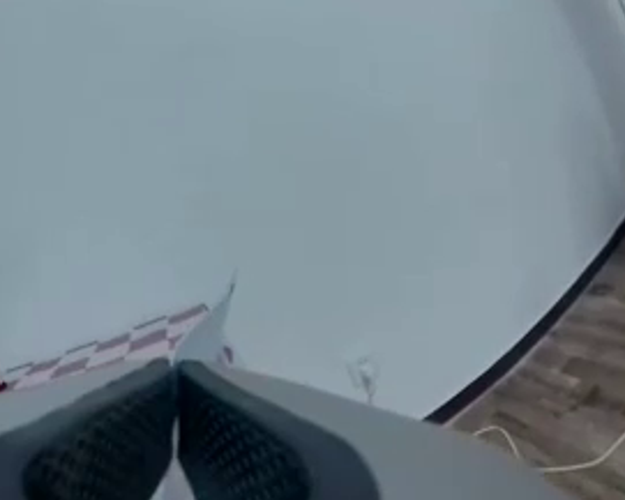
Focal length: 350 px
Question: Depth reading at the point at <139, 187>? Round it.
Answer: Looks like 29 inches.

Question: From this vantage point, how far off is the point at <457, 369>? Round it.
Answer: Estimated at 47 inches.

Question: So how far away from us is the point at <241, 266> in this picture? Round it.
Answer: Depth: 34 inches.

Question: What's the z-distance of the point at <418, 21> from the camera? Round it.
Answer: That's 42 inches.

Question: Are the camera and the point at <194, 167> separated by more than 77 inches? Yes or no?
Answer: no

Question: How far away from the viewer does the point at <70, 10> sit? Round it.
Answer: Close to 24 inches.

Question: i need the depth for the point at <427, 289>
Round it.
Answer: Approximately 44 inches.

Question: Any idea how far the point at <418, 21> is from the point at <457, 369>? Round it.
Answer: Straight line: 45 inches.

